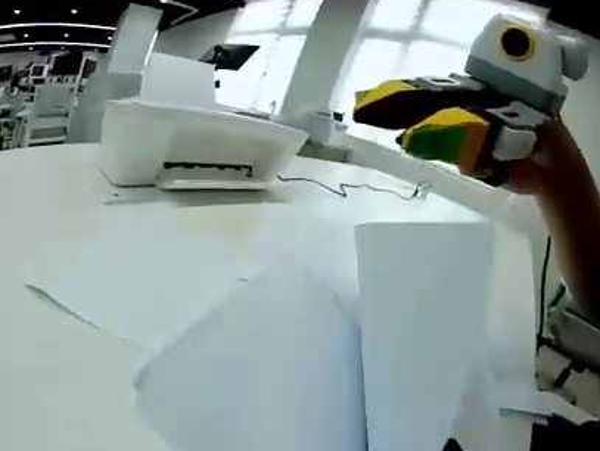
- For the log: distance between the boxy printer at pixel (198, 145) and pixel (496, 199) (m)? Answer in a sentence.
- They're about 2.24 m apart.
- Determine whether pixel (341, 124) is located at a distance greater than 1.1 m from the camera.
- yes
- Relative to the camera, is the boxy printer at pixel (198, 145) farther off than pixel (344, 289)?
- yes
